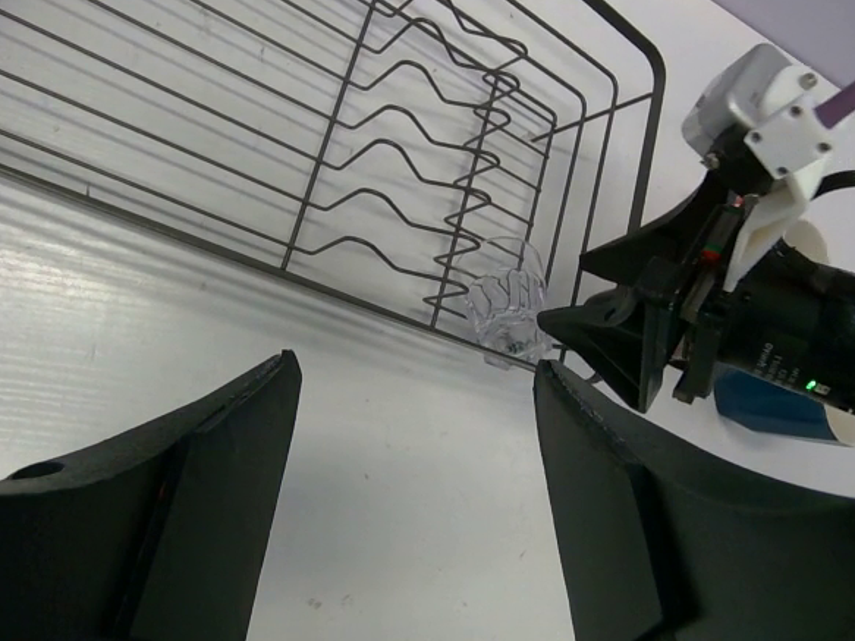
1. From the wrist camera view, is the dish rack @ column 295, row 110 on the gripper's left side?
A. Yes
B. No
A.
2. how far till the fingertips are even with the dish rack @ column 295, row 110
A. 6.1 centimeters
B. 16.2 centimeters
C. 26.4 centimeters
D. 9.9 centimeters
C.
